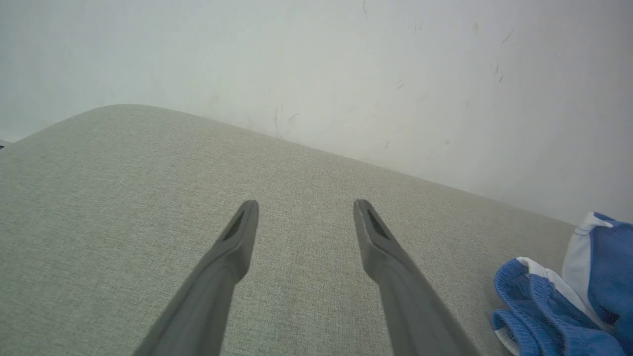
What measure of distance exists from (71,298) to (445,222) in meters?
0.382

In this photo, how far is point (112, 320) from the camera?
150mm

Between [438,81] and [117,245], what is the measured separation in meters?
0.555

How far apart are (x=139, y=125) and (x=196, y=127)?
0.262ft

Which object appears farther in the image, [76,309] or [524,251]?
[524,251]

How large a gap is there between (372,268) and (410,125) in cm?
51.5

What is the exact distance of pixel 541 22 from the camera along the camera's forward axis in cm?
40.9

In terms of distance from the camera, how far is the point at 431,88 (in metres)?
0.492

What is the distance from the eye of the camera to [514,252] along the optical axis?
0.311m

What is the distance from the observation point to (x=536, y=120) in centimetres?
50.5

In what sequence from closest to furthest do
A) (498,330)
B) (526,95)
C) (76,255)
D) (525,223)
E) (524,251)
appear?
(76,255) → (498,330) → (524,251) → (525,223) → (526,95)

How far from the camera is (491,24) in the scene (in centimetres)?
42.0

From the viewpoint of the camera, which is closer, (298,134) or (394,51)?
(394,51)

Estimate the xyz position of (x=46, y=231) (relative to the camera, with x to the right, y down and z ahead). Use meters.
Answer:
(-0.221, 0.050, 0.187)

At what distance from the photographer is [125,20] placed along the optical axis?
47.7 centimetres

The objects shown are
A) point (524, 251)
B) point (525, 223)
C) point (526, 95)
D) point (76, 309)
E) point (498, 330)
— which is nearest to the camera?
point (76, 309)

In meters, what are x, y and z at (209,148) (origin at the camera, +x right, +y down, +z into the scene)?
(-0.150, -0.032, 0.342)

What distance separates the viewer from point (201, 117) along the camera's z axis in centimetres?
44.5

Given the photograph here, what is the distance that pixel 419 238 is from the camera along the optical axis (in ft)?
0.924

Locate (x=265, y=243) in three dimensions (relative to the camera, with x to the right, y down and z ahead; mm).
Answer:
(-46, 67, 222)

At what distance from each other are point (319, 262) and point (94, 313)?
164mm

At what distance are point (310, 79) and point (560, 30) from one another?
468 mm

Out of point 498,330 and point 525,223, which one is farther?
point 525,223
